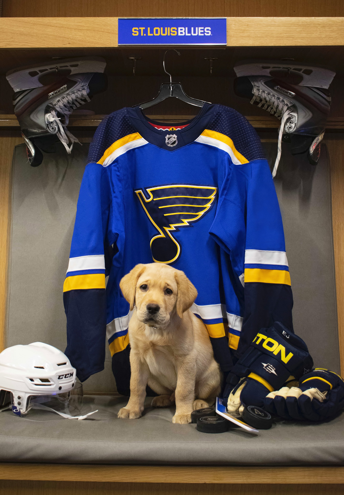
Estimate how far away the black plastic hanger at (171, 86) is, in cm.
147.8
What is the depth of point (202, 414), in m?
1.143
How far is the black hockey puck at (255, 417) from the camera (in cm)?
108.3
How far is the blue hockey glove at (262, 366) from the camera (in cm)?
122.5
